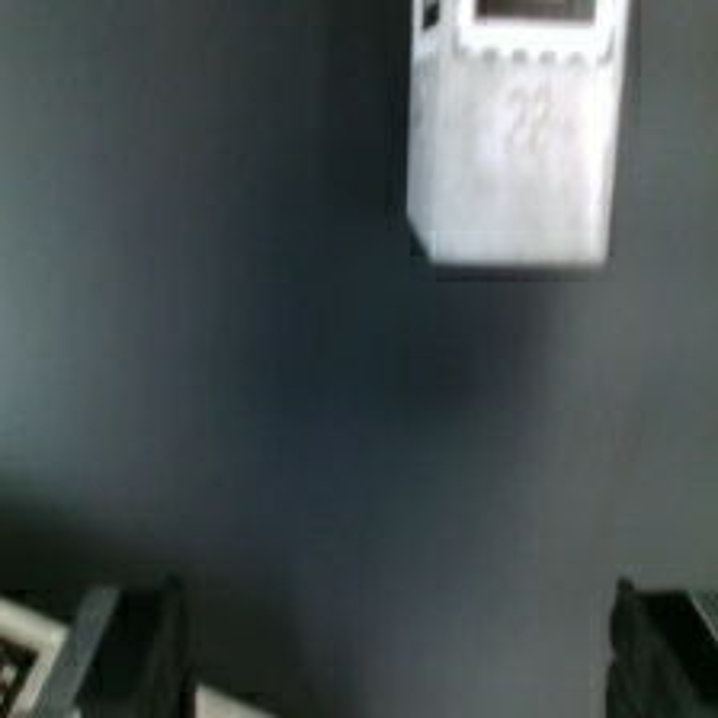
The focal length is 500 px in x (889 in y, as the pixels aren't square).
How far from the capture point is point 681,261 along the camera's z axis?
0.390 ft

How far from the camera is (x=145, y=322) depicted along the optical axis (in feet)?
0.37

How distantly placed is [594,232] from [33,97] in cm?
10.9

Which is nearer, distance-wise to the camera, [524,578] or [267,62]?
[267,62]

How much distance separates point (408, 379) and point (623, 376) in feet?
0.17

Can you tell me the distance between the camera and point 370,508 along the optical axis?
12.4 cm

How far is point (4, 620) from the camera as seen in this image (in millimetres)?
118

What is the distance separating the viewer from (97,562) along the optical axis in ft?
0.40

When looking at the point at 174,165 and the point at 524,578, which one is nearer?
the point at 174,165

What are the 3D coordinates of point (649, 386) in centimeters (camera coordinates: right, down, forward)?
(6.9, 0.4, 12.3)

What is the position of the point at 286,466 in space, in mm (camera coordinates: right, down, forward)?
(-18, 15, 121)

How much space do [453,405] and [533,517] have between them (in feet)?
0.09

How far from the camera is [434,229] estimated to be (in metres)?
0.08

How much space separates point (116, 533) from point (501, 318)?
3.74 inches

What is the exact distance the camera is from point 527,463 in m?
0.12

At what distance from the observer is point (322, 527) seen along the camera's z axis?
124 mm

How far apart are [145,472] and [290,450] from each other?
0.03 m

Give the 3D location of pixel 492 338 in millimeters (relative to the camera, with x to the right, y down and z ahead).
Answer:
(30, -2, 119)

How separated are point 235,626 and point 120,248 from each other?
5.7 cm

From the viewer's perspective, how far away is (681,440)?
12.6 cm
